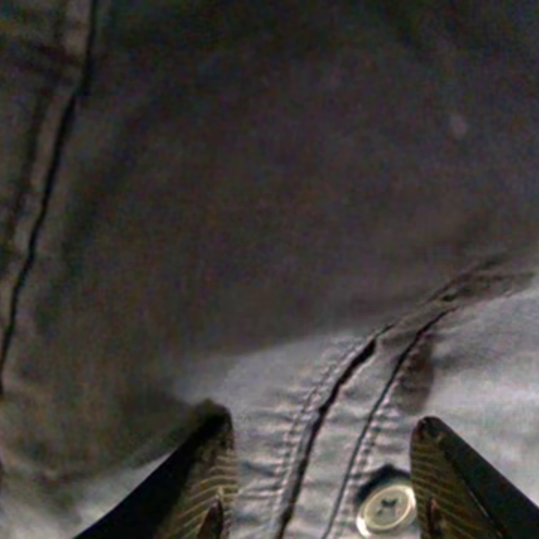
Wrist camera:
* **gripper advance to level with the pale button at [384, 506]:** 0.9 cm
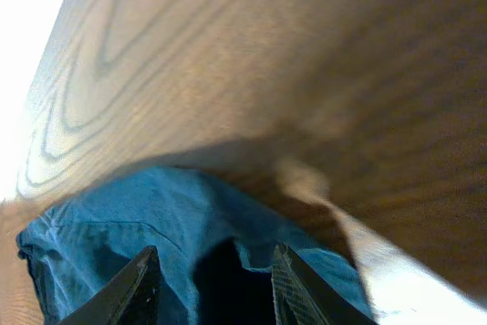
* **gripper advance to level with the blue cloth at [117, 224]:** 10.4 cm
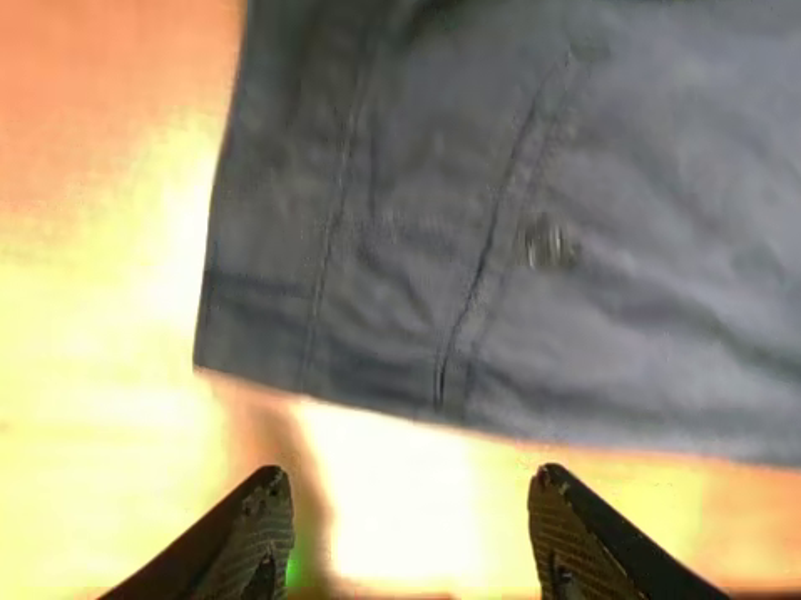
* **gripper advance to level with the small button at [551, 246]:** 12.7 cm
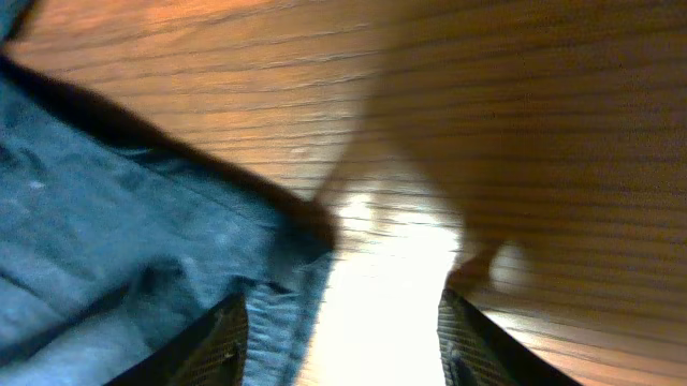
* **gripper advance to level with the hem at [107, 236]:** 4.7 cm
